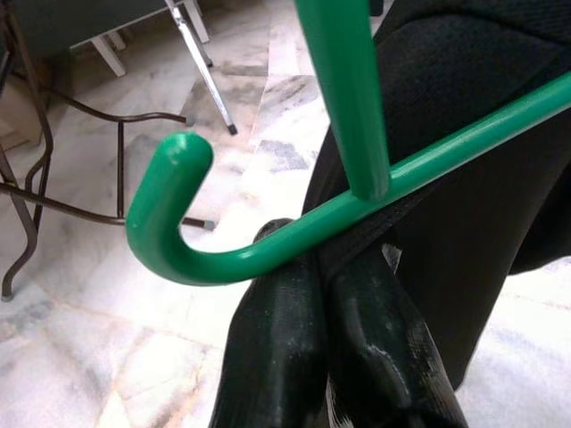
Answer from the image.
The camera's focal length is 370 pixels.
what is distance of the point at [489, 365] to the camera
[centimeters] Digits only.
65.7
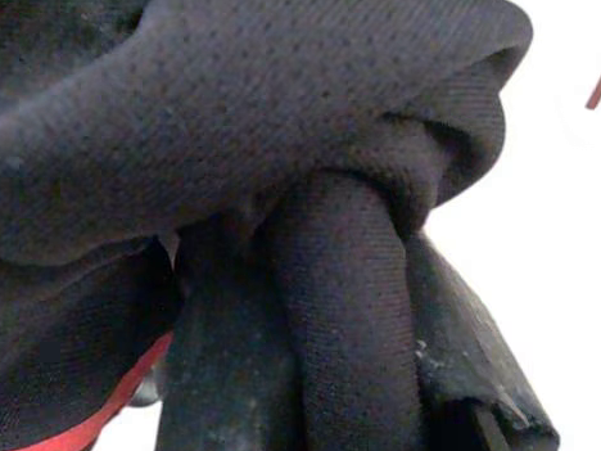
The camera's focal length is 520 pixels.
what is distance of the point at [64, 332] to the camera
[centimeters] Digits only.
8.8
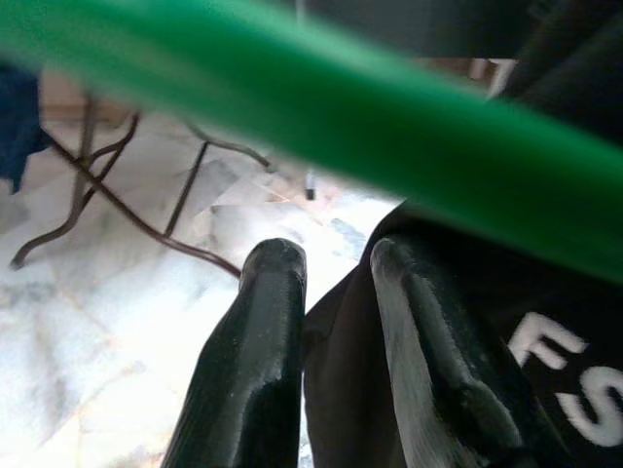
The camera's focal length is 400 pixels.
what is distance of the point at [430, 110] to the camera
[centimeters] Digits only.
8.3
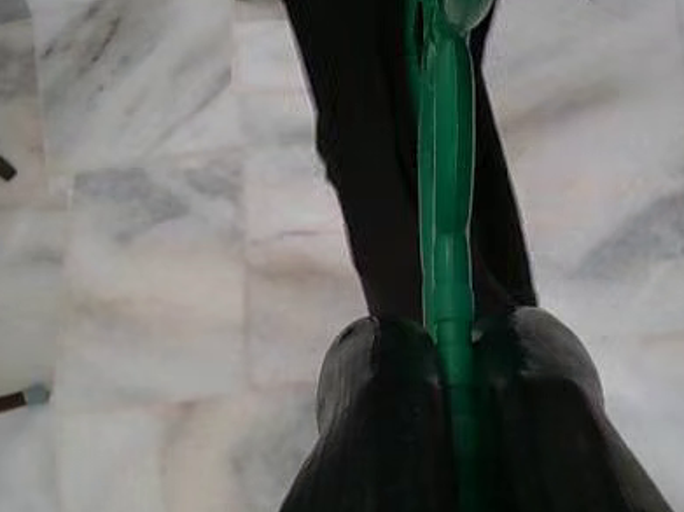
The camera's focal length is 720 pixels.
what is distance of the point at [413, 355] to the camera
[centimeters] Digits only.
8.0
